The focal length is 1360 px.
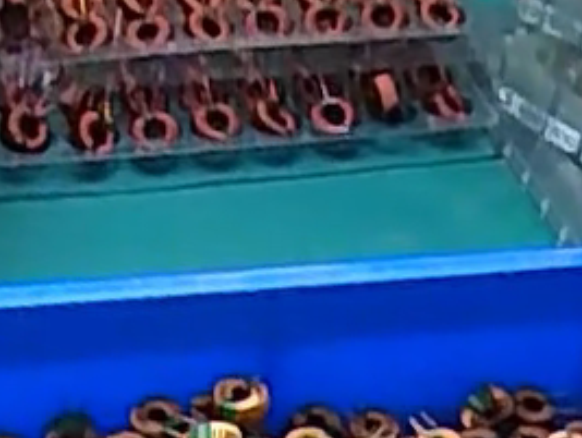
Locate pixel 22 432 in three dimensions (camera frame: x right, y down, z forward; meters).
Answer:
(-0.107, 0.085, 0.543)

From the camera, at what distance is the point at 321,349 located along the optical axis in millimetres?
557

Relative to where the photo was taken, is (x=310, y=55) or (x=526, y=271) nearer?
(x=526, y=271)

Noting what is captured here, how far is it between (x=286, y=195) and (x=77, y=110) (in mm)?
121

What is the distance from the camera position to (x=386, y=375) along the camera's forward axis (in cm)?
56.4

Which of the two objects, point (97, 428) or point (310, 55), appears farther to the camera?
point (310, 55)

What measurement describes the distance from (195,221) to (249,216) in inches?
1.26

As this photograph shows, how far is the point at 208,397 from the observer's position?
1.787 ft

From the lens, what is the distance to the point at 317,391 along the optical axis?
22.23 inches

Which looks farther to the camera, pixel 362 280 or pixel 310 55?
pixel 310 55

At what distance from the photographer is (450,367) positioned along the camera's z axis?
1.872 feet

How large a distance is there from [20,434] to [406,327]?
16.1 cm

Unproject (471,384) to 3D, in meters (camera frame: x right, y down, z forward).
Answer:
(0.076, 0.070, 0.577)

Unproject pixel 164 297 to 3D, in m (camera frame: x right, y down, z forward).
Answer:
(-0.050, 0.031, 0.538)

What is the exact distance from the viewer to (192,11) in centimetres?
74.8

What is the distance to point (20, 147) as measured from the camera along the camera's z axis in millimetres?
695

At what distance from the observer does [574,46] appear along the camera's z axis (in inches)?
27.64

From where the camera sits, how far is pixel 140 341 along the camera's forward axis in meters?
0.544

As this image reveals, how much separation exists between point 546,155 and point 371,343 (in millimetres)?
200

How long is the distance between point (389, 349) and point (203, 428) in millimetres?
84

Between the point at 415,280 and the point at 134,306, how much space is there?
114mm
